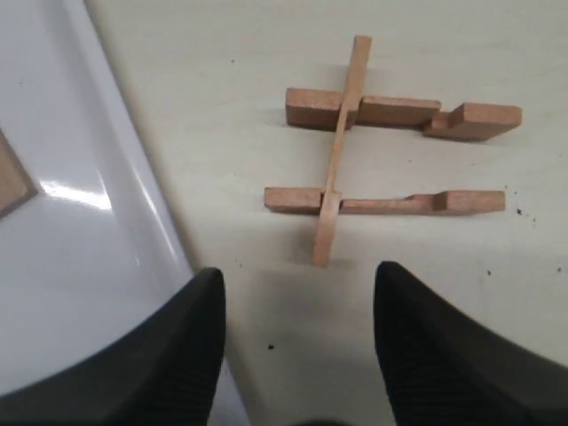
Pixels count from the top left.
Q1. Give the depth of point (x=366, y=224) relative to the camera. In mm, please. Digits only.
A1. 163

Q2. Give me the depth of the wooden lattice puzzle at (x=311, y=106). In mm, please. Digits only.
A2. 147

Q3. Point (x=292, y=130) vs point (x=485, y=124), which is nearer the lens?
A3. point (x=485, y=124)

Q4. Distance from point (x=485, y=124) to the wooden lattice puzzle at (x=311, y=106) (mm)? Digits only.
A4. 57

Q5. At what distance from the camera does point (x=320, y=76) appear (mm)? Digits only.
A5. 170

